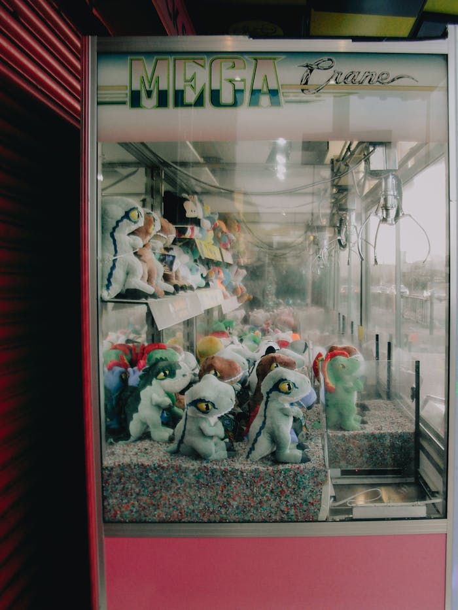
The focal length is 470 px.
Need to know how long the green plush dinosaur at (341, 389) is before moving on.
Around 20.8 cm long.

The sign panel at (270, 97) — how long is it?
It's 78.1 cm long.

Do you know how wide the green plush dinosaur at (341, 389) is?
Around 9.7 cm across.

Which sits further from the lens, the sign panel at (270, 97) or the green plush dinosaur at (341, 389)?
The green plush dinosaur is the farther one.

